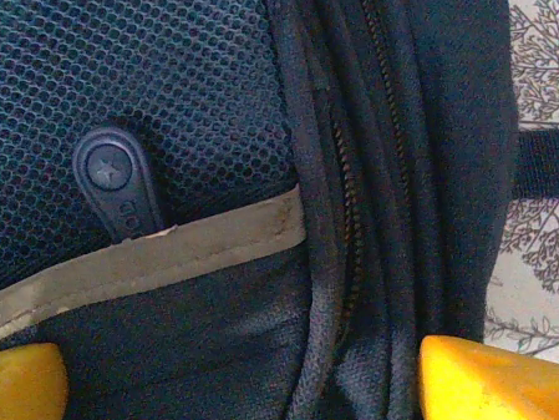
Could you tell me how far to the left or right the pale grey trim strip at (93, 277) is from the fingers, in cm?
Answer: left by 2.7
